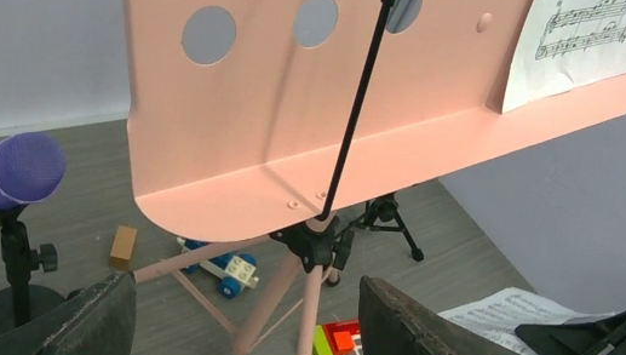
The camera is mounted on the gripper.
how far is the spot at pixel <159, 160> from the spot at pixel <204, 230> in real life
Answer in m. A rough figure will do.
0.03
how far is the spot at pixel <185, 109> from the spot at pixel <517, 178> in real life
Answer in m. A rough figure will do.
0.84
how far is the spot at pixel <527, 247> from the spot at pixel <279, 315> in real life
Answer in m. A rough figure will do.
0.48
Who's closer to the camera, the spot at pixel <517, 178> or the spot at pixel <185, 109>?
spot at pixel <185, 109>
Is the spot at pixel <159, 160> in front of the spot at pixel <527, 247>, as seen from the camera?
Yes.
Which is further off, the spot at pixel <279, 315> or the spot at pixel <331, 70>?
spot at pixel <279, 315>
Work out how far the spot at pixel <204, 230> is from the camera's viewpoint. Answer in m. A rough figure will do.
0.19
